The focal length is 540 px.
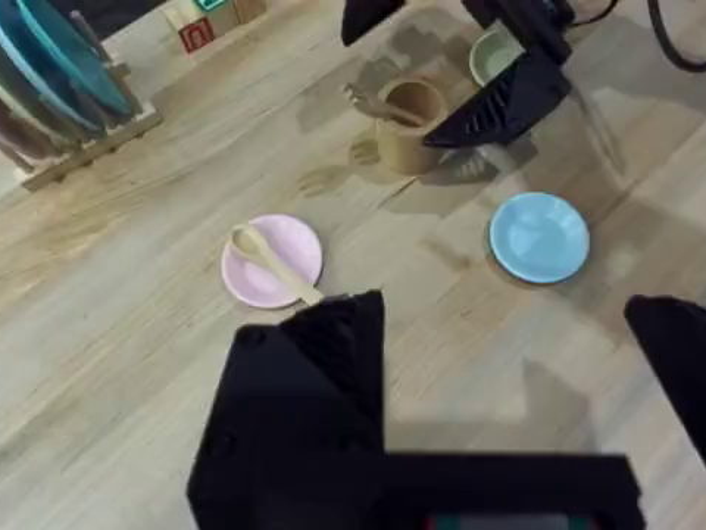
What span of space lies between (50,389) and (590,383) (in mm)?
401

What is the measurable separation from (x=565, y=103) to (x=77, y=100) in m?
0.408

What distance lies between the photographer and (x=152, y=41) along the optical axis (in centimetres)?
53.0

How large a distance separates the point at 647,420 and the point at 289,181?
33.8 centimetres

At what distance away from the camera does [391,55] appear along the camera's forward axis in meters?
0.510

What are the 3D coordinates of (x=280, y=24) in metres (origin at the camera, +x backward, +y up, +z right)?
(-0.530, 0.235, -0.070)

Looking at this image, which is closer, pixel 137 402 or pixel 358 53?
pixel 137 402

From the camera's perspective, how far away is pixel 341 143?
476mm

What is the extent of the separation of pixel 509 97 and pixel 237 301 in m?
0.252

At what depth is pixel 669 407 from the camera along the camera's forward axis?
37.6cm

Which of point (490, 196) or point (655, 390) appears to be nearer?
point (655, 390)

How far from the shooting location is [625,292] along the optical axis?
412mm

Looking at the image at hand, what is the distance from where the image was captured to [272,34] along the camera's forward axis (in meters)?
0.526

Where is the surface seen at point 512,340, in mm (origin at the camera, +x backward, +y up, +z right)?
(-403, -58, 123)

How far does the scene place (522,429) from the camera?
379mm

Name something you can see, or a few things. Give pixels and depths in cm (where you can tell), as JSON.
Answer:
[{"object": "yellow-green plate", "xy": [491, 55], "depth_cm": 49.7}, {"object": "prongless wooden utensil", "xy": [265, 253], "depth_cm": 42.1}, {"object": "light blue plate", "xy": [540, 234], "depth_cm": 42.9}, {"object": "tan container", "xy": [409, 119], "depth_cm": 43.9}, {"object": "wooden fork", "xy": [366, 100]}]

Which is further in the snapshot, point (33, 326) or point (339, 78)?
point (339, 78)

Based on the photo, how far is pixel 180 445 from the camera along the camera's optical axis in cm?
39.0
